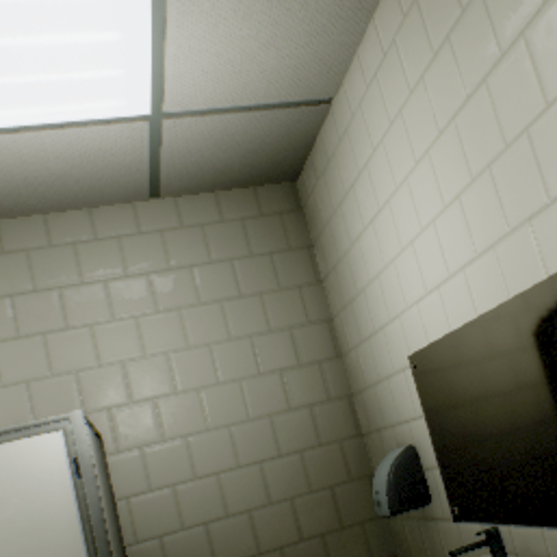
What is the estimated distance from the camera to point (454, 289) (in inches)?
107

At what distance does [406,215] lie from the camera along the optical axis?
9.98ft

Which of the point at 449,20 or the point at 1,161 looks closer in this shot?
the point at 449,20

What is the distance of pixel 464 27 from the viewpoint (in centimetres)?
234

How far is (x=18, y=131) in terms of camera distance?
336cm

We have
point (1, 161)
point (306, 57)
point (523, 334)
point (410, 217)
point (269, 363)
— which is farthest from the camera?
point (269, 363)

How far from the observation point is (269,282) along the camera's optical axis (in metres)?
4.37

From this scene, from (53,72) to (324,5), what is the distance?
3.66 ft

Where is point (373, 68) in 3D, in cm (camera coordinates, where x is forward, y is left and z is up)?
(312, -44, 92)

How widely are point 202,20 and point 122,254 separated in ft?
5.84

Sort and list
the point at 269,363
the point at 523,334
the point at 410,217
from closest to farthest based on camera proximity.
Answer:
1. the point at 523,334
2. the point at 410,217
3. the point at 269,363

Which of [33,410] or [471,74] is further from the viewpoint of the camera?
[33,410]

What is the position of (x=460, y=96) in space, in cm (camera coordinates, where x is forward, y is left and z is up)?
(244, -65, 64)

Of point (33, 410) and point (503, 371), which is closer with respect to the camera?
point (503, 371)

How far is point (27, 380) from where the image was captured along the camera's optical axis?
3.97 m

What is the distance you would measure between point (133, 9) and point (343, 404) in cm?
249

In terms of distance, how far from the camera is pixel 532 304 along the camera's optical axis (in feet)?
7.22

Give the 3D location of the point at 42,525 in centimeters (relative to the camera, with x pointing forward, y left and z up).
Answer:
(267, 86, -93)

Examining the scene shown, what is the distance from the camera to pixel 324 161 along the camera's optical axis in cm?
400

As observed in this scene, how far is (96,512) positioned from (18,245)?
78.1 inches

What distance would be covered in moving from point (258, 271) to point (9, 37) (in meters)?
2.03

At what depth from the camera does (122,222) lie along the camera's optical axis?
4.33m

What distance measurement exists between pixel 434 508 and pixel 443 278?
124 centimetres
